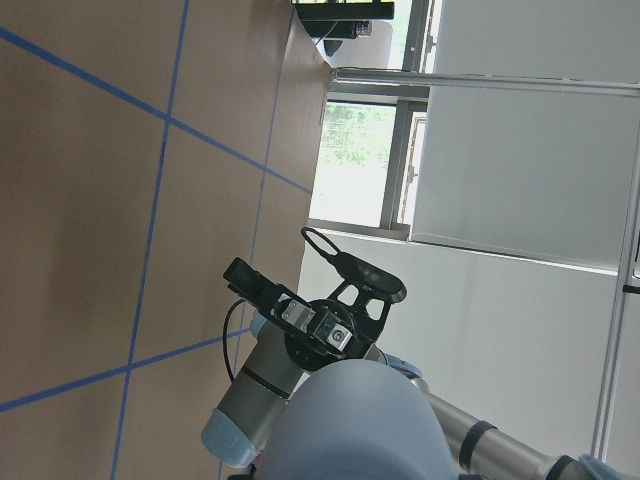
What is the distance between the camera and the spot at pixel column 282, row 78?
106.8 cm
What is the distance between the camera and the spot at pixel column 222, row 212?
90.0 cm
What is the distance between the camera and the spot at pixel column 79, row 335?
60.6 cm
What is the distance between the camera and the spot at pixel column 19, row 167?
49.1 cm
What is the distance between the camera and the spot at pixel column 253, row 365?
57.4 cm
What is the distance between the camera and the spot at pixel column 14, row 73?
47.0 cm
